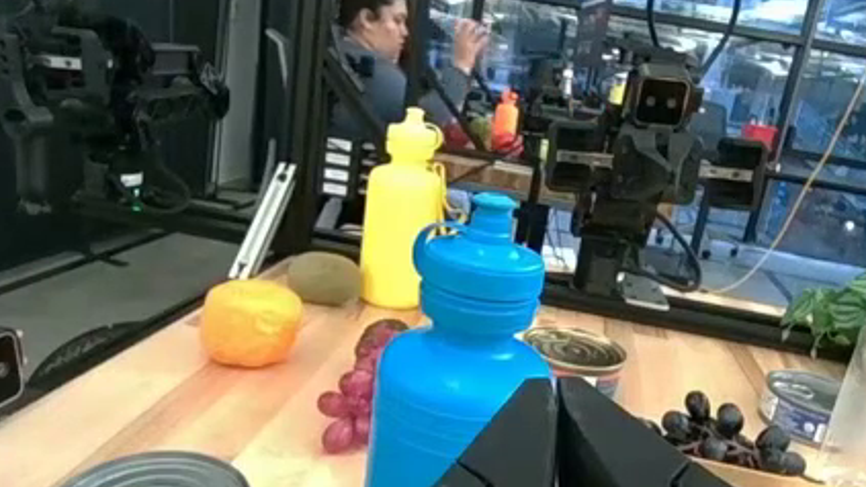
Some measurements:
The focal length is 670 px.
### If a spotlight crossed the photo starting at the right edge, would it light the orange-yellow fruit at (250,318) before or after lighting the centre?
after

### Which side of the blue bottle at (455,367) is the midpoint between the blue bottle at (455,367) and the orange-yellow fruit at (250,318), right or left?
left

